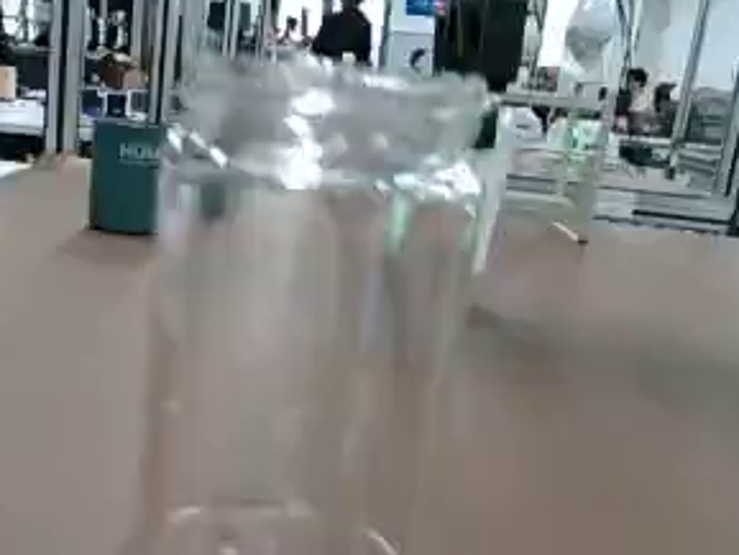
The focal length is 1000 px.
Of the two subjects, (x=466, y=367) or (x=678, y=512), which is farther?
(x=466, y=367)

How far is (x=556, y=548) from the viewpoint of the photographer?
0.362 metres

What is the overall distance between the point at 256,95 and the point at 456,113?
0.030 meters

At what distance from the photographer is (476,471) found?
0.428m

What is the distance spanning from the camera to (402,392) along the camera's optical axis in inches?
6.50

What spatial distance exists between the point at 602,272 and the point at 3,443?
0.725 meters

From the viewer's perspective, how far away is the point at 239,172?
0.493 feet

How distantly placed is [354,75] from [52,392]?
346mm

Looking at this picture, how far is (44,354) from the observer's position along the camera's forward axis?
0.510m

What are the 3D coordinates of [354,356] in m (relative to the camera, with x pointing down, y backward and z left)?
(0.013, -0.158, 0.003)

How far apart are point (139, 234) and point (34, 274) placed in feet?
0.668

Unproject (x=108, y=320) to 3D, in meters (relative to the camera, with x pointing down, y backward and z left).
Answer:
(0.026, -0.590, 0.158)

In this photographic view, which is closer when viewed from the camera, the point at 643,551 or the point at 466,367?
the point at 643,551

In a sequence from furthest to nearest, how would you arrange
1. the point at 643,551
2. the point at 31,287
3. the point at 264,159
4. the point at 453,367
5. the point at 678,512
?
the point at 31,287 → the point at 453,367 → the point at 678,512 → the point at 643,551 → the point at 264,159

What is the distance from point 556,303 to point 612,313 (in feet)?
0.143

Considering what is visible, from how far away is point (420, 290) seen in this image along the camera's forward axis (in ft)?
0.526

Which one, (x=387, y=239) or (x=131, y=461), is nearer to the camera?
(x=387, y=239)

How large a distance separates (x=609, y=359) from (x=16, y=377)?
0.374 metres

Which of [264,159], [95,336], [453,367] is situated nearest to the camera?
[264,159]

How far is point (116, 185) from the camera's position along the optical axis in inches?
34.57

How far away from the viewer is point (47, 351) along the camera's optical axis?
0.515 metres

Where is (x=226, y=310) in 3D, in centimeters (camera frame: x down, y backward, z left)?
(0.5, -15.6, 2.3)

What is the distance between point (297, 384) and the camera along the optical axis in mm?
158
